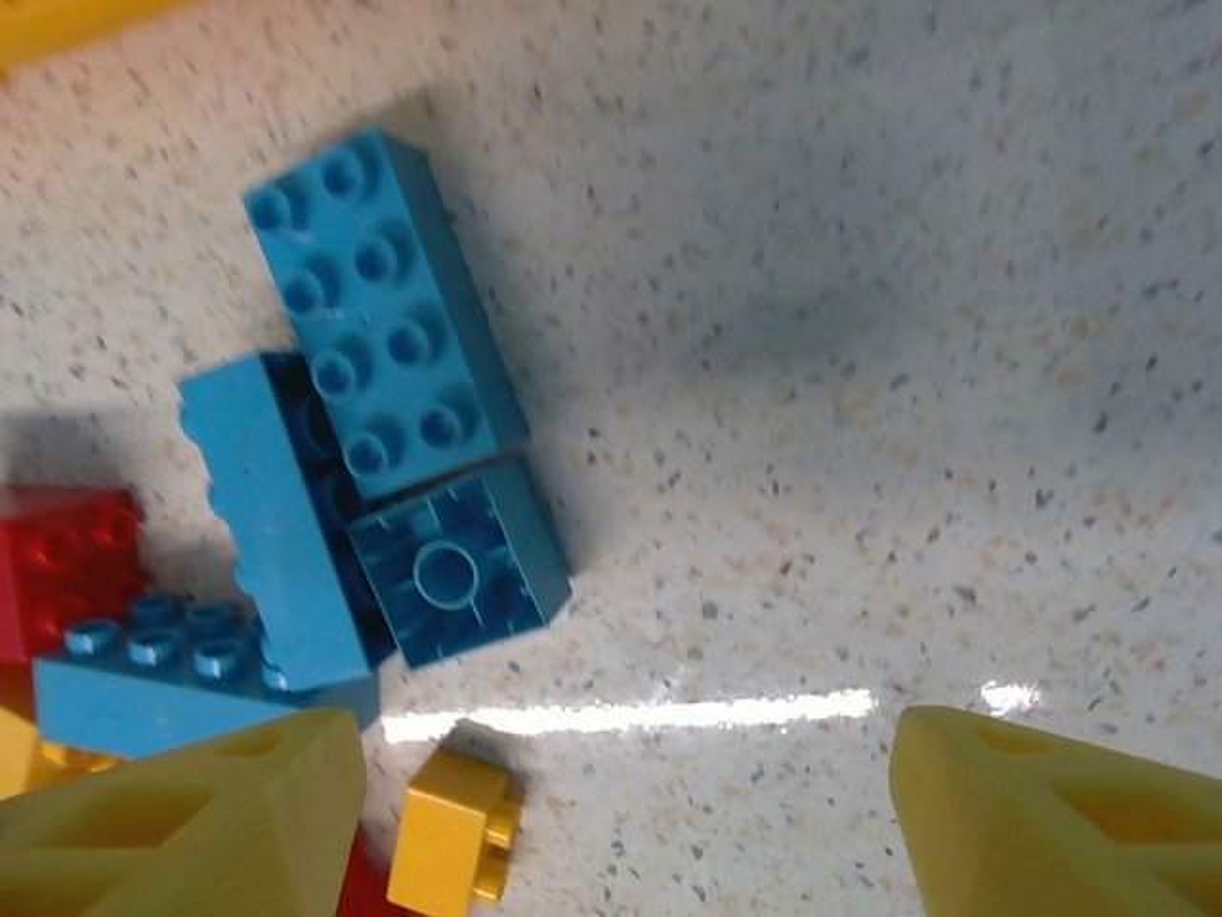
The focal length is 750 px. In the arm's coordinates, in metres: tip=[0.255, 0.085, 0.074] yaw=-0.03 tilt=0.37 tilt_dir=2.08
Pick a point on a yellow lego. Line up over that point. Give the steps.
Yellow lego: pixel (464, 807)
Going straight down, the gripper lands at: (686, 587)
Gap right in the picture ≈ -0.046 m
Gap up in the picture ≈ -0.047 m
Picture right, in the arm's axes = (cos(yaw), sin(yaw)) = (cos(-0.03), sin(-0.03)) = (1.000, -0.030)
Picture up, in the arm's axes = (-sin(yaw), cos(yaw)) = (0.030, 1.000)
Move = gap right · picture right + gap up · picture up = -0.046 · (1.000, -0.030) + (-0.047) · (0.030, 1.000) = (-0.047, -0.046) m
Goal = tip + move = (0.255, 0.085) + (-0.047, -0.046) = (0.208, 0.039) m
Length of the move = √((-0.047)² + (-0.046)²) = 0.066 m
Lined up to begin with (within 0.02 m)? 0.066 ≥ 0.02, so no
